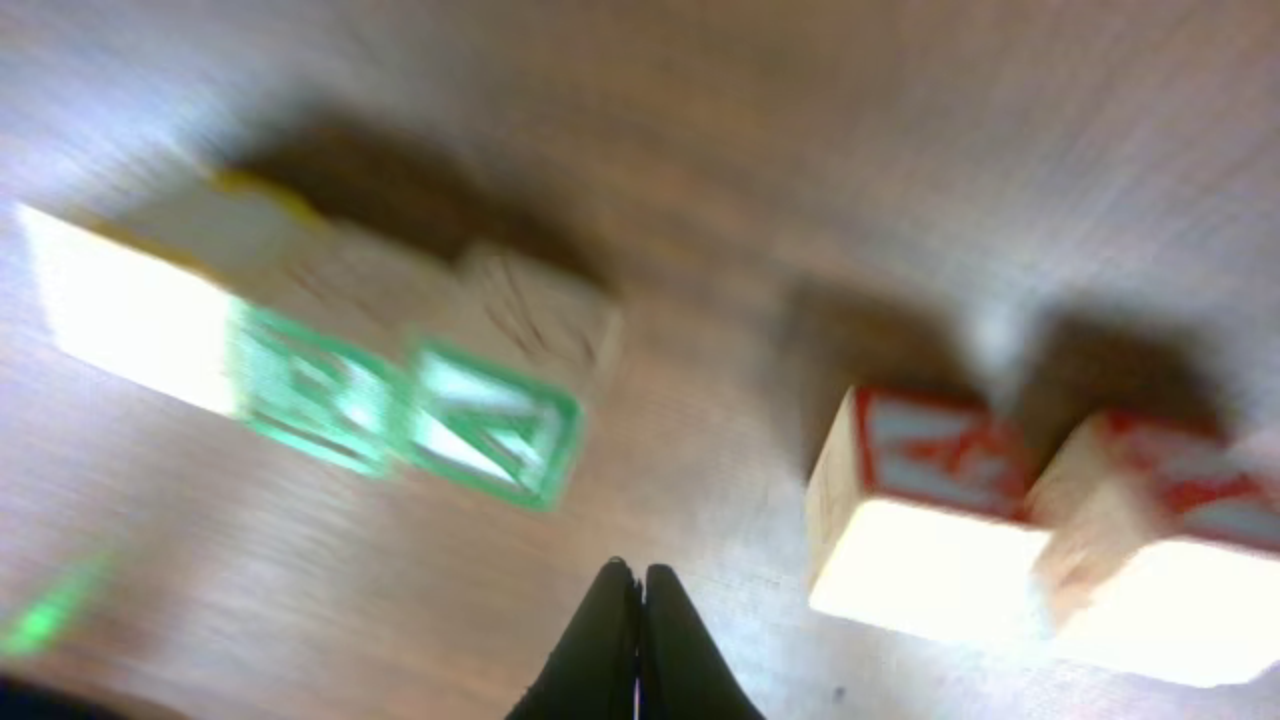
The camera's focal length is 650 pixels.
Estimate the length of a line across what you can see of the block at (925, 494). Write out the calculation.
Actual size ≈ 4.4 cm
Opposite edges: (923, 637), (928, 399)
Apparent size = √((928 - 923)² + (637 - 399)²) = 238 px
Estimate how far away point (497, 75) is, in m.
0.106
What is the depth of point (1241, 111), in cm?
9.0
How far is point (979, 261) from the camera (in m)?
0.108
